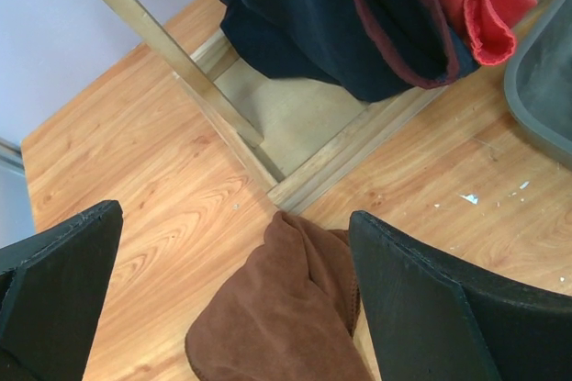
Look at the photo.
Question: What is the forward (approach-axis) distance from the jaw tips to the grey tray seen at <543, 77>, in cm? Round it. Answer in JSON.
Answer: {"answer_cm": 21}

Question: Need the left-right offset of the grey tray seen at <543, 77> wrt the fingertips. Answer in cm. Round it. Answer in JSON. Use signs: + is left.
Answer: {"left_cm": -27}

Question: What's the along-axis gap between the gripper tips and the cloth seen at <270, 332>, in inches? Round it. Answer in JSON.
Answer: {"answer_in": 1}

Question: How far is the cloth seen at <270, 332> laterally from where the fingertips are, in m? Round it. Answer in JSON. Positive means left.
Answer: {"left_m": -0.03}

